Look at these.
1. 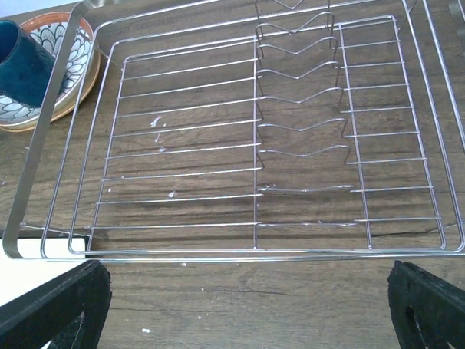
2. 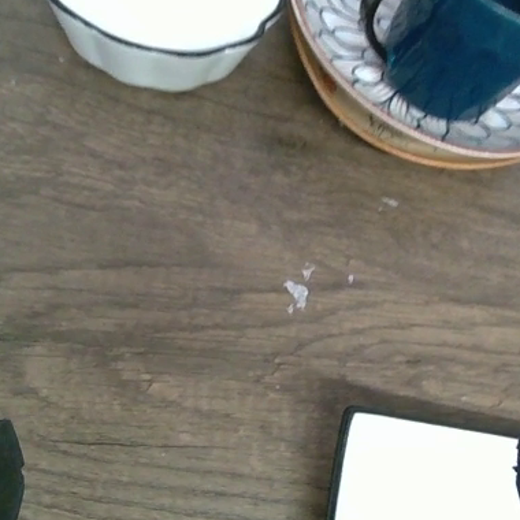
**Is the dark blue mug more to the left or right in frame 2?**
right

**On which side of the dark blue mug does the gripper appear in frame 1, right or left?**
right

